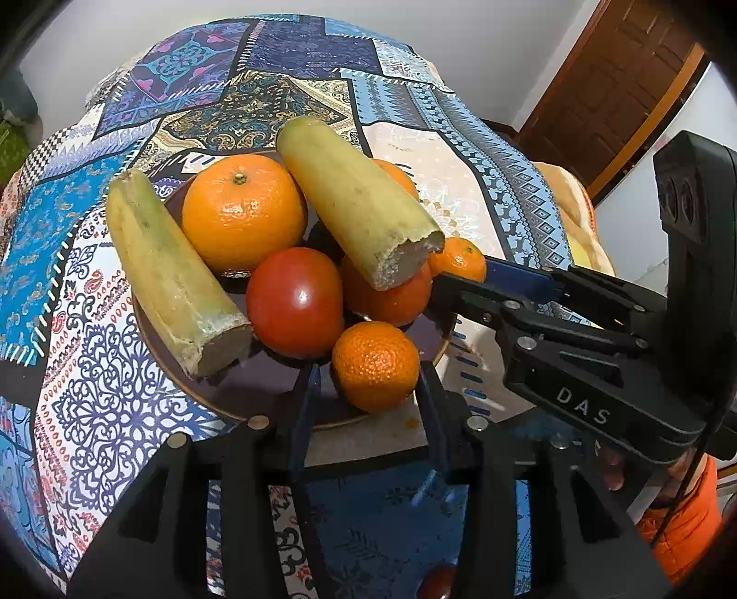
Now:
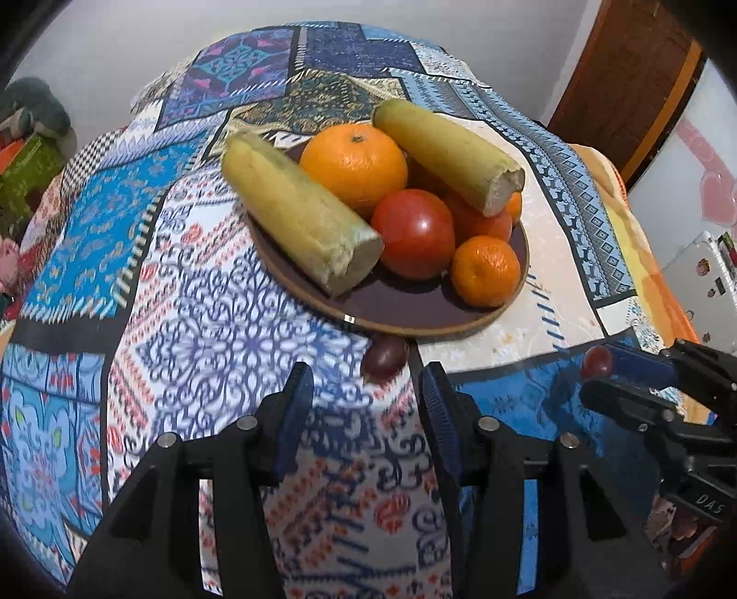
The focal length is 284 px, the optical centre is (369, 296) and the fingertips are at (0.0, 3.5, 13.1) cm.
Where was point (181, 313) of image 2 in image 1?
[83, 373]
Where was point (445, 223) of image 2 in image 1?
[329, 299]
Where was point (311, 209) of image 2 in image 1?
[165, 290]
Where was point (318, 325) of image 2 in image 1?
[194, 404]
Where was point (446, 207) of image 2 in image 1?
[337, 274]
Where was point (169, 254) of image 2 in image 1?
[74, 304]
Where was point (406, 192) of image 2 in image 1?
[288, 256]
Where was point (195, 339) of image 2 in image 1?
[93, 405]
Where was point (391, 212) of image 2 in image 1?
[267, 284]
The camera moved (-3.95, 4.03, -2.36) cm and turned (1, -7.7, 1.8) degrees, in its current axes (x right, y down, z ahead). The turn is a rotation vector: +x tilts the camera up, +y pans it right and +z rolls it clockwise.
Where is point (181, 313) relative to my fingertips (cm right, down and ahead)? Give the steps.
Match in image 1: (83, 373)
Lens distortion: too large to triangulate
Depth by eye ≈ 13.4 cm
Right of the camera ≈ -10.6 cm
Down from the camera ≈ 0.9 cm
Offset = (right, down, depth) - fingertips = (-10.6, 0.9, 13.4) - (0.0, 3.5, 13.1) = (-10.6, -2.6, 0.3) cm
If I closed now, would that point be between the fingertips? no
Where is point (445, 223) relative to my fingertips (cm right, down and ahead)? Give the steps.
Match in image 1: (329, 299)
Lens distortion: small
Corrected for the turn = (329, 299) rotated by (-1, 7.7, -1.8) degrees = (368, 305)
Shift in y = 305 - 223 = 82 px
Pixels from centre = 305 - 296 = 9 px
Depth = (focal length * move down - pixels from centre * move ahead) / shift = (284 * 4.03 - 9 * (-2.36)) / 82 = (1144.52 - (-21.24)) / 82 = 1165.76 / 82 = 14.2 cm
Right of the camera ≈ 3.9 cm
Down from the camera ≈ -3.8 cm
Offset = (right, down, depth) - fingertips = (3.9, -3.8, 14.2) - (0.0, 3.5, 13.1) = (3.9, -7.3, 1.1) cm
If I closed now, would that point be between the fingertips? no
